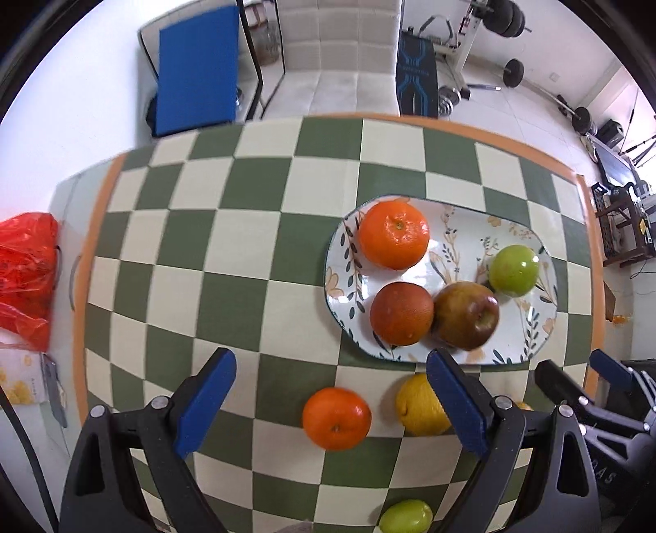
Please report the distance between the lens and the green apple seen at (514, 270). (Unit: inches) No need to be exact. I'd estimate 8 inches.
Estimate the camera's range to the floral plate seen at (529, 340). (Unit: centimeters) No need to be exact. 21 centimeters, roughly.
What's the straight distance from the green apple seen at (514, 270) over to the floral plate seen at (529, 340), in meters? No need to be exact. ~0.09 meters
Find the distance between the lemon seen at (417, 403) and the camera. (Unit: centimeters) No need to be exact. Depth: 18 centimeters.
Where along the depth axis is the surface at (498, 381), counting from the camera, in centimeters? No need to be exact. Looks like 23 centimeters.
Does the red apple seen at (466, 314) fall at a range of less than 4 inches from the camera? No.
